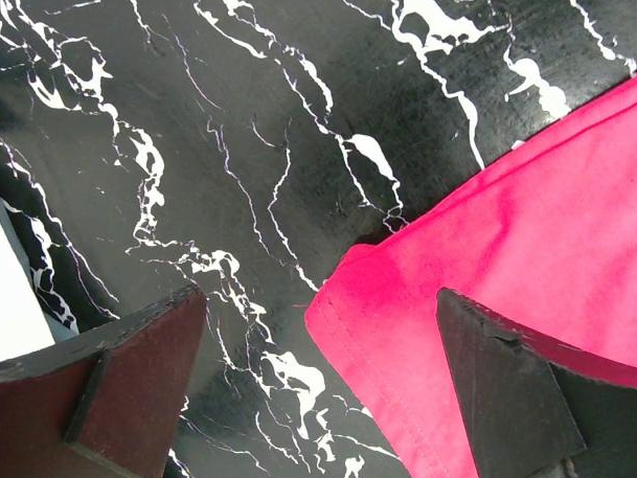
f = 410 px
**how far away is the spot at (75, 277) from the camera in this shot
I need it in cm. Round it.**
~27 centimetres

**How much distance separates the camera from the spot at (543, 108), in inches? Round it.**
~6 inches

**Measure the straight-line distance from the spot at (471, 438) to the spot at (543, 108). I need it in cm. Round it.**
~13 centimetres

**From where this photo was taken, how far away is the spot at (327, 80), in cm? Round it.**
~19 centimetres

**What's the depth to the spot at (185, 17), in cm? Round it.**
~20 centimetres

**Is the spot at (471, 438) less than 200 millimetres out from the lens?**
yep

